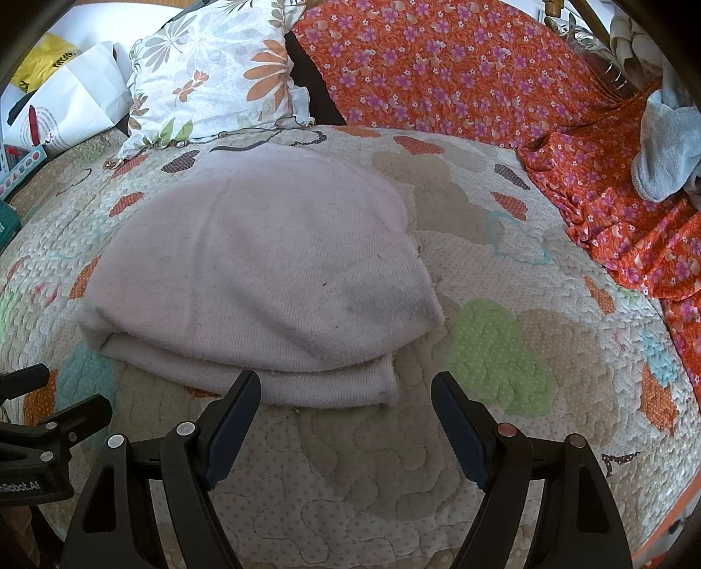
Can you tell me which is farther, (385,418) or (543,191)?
(543,191)

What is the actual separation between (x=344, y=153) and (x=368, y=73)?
0.260m

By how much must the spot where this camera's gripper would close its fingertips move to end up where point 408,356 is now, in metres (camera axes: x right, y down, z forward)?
(0.034, -0.005, 0.022)

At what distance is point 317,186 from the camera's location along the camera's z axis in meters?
0.209

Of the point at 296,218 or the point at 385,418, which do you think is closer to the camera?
the point at 385,418

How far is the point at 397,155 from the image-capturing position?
1.126 feet

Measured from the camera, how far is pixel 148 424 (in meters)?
0.105

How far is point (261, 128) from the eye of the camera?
1.247 ft

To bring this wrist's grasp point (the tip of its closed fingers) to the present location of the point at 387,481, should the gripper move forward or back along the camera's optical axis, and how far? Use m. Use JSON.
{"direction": "back", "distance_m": 0.025}

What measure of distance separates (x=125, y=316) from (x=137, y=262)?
0.039 m

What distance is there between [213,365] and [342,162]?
9.03 inches

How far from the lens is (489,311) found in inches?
7.14

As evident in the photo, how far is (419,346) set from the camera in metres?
0.156

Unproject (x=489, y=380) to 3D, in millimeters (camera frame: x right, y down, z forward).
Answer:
(87, 49, 143)

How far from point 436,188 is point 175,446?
33.9cm

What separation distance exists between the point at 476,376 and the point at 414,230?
5.81 inches

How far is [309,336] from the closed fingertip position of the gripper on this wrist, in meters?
0.031

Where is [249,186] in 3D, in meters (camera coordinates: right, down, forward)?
(-0.081, -0.096, 0.200)

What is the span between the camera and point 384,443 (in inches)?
4.60

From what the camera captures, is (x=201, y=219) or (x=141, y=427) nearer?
(x=141, y=427)

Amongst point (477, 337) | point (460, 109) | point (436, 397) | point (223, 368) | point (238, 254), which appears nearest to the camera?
point (436, 397)

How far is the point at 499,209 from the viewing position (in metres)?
0.287

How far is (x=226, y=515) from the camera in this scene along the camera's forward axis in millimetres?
84

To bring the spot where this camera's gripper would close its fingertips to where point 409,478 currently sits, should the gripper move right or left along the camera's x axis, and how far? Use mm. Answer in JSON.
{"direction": "right", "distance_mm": 29}

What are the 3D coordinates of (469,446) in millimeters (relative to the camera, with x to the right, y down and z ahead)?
(38, 45, 68)

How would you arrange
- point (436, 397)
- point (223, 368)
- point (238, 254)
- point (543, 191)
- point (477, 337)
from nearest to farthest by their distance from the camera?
point (436, 397) < point (223, 368) < point (238, 254) < point (477, 337) < point (543, 191)

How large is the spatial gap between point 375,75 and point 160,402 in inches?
23.49
